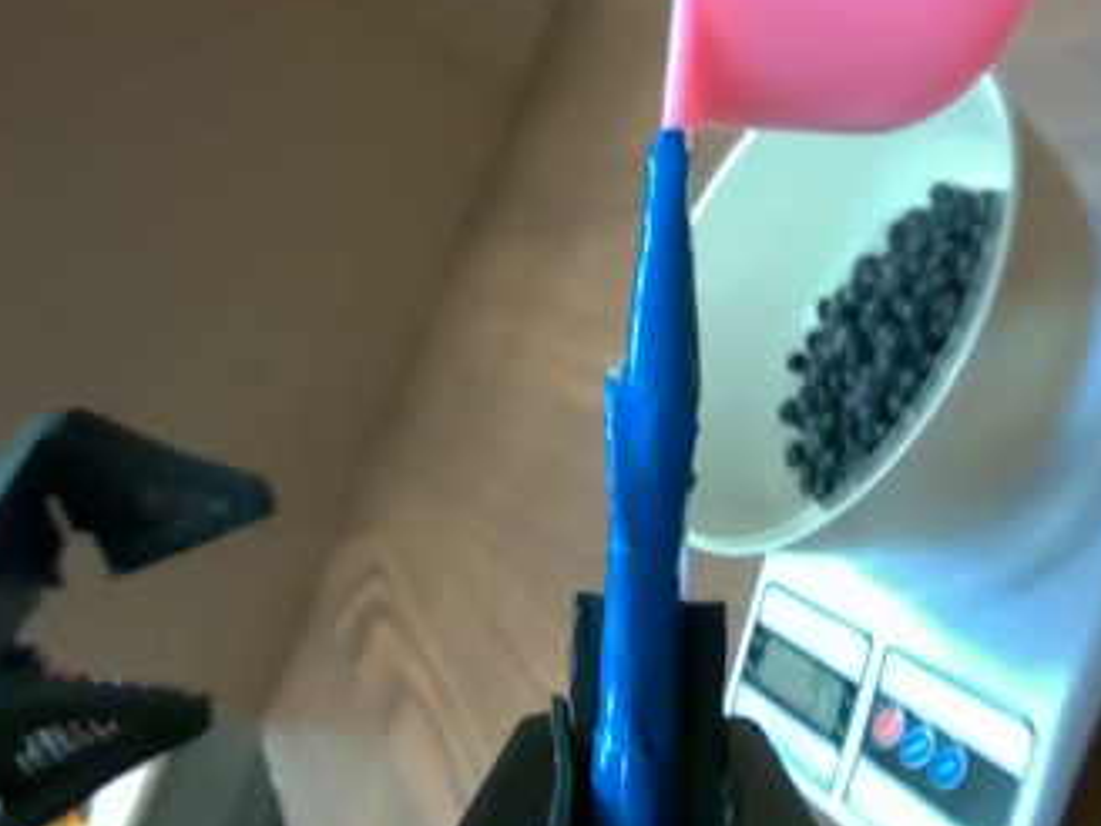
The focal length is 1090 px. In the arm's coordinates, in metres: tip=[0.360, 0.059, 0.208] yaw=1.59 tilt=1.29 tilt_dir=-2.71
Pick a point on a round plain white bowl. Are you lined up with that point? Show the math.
Round plain white bowl: at (803, 203)
Where the gripper would land if lowered vertically: right of the image
Error right in the image ≈ -0.118 m
Error up in the image ≈ 0.258 m
Image right, in the arm's axes = (cos(yaw), sin(yaw)) = (cos(1.59), sin(1.59)) = (-0.019, 1.000)
Image up, in the arm's axes = (-sin(yaw), cos(yaw)) = (-1.000, -0.019)
Move = error right · image right + error up · image up = -0.118 · (-0.019, 1.000) + 0.258 · (-1.000, -0.019) = (-0.256, -0.123) m
Goal = tip + move = (0.360, 0.059) + (-0.256, -0.123) = (0.104, -0.064) m
Length of the move = √((-0.256)² + (-0.123)²) = 0.284 m
Lined up (within 0.02 m)? 0.284 ≥ 0.02, so no
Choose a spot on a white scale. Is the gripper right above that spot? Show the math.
White scale: at (921, 673)
Where the gripper would land if lowered vertically: right of the image
Error right in the image ≈ -0.140 m
Error up in the image ≈ 0.101 m
Image right, in the arm's axes = (cos(yaw), sin(yaw)) = (cos(1.59), sin(1.59)) = (-0.019, 1.000)
Image up, in the arm's axes = (-sin(yaw), cos(yaw)) = (-1.000, -0.019)
Move = error right · image right + error up · image up = -0.140 · (-0.019, 1.000) + 0.101 · (-1.000, -0.019) = (-0.098, -0.142) m
Goal = tip + move = (0.360, 0.059) + (-0.098, -0.142) = (0.262, -0.083) m
Length of the move = √((-0.098)² + (-0.142)²) = 0.173 m
Lined up (within 0.02 m)? 0.173 ≥ 0.02, so no
